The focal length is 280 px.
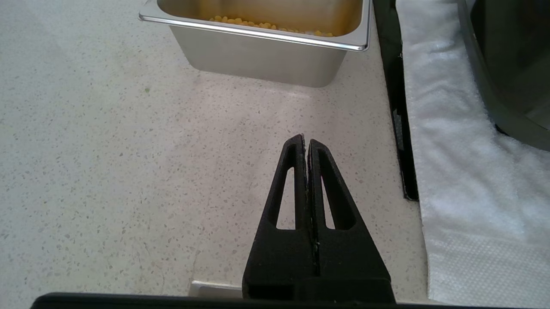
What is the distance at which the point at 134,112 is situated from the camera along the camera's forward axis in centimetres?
31.5

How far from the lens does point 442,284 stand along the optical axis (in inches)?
9.35

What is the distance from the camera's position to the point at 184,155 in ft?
0.956

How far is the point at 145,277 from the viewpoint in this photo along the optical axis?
0.795 ft

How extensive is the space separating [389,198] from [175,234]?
0.207 m

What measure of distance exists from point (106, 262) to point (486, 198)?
357 mm

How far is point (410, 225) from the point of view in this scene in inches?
10.26

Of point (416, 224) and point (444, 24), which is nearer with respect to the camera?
point (416, 224)

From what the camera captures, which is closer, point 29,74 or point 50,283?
point 50,283

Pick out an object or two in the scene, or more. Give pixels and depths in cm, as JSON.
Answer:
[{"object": "white cloth", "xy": [464, 180], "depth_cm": 27.3}]

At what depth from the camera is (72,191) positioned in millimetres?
278

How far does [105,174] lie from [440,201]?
334 millimetres

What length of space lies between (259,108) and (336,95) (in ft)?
0.295

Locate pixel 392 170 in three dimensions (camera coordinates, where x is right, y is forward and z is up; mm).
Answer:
(119, 284, -12)

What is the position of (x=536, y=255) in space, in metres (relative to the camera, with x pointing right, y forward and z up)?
(0.230, 0.245, -0.085)

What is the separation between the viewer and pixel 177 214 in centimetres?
26.7

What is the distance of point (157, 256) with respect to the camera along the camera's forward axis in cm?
25.0

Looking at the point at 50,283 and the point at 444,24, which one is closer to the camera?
the point at 50,283
